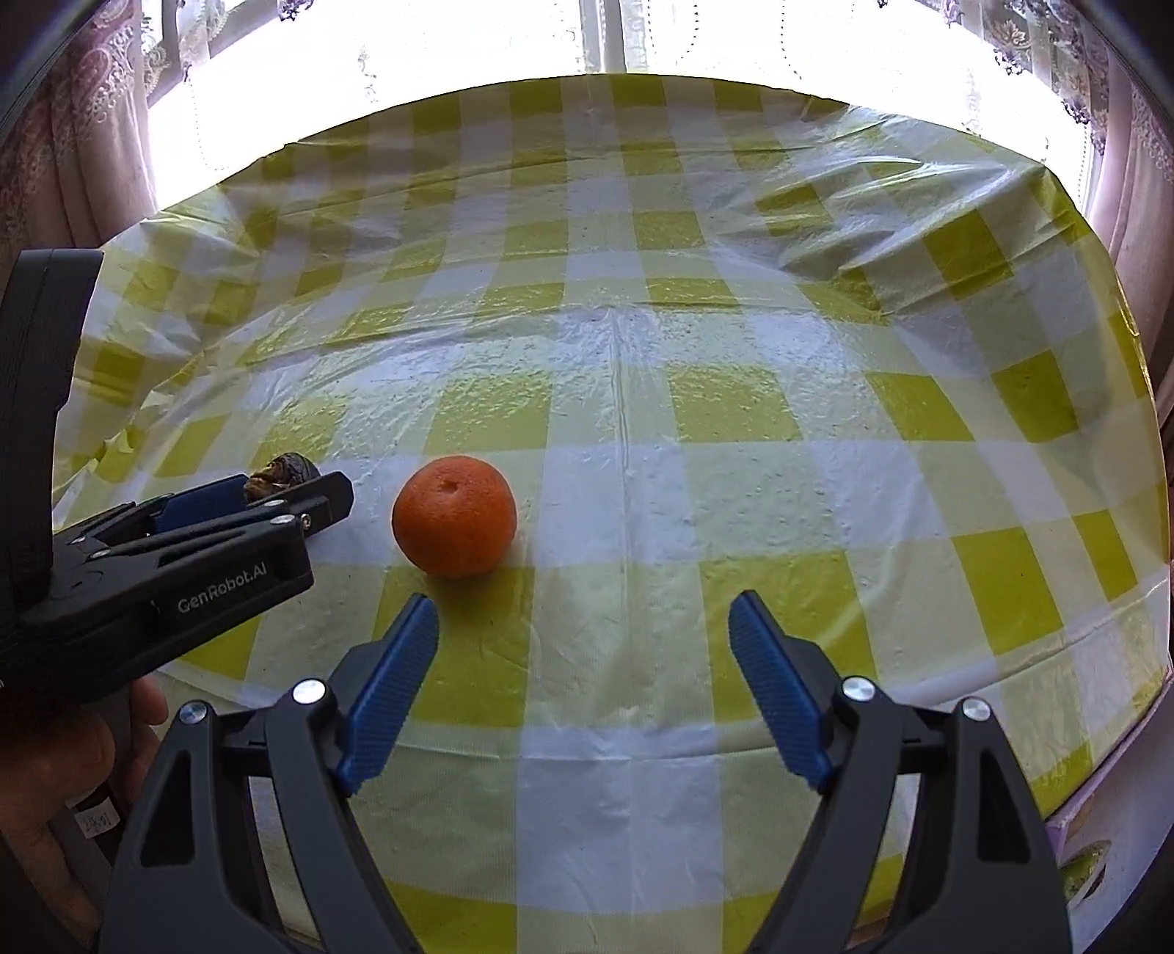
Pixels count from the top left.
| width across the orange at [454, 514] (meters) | 0.039 |
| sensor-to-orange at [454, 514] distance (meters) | 0.133 |
